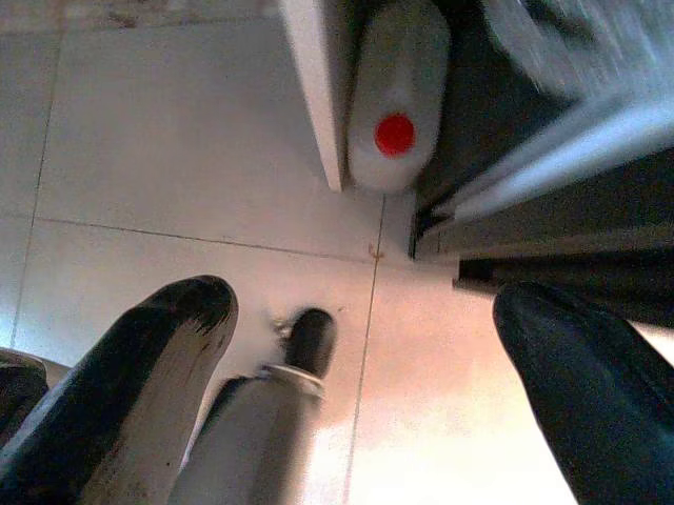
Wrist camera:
Operator: In this picture, how far from the camera is the red cap? Answer in mm. Digits only.
Robot: 465
Operator: Jaw opening for the red cap? Answer in mm. Digits only.
Robot: 45
